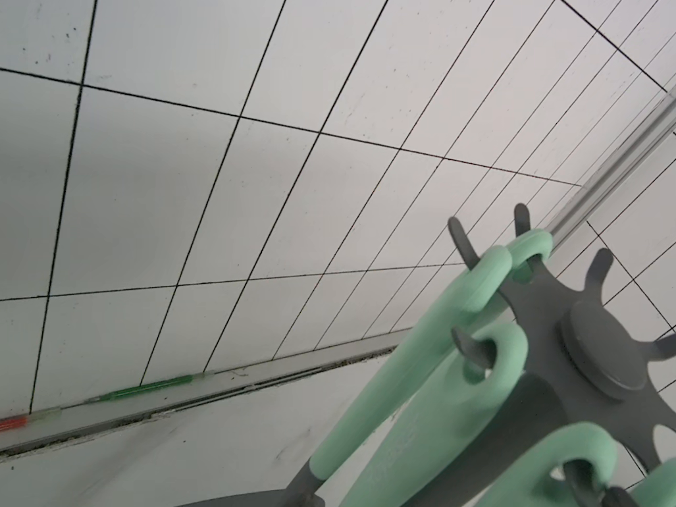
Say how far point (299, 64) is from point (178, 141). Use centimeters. Straight line: 8.9 centimeters.
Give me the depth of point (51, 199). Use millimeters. Estimated at 314 millimeters.
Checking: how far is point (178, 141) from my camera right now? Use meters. Looks like 0.312 meters.
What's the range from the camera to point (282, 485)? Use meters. I'd say 0.457 meters.
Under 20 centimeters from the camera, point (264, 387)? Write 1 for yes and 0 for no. 0
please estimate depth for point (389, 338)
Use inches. Depth: 25.9 inches.
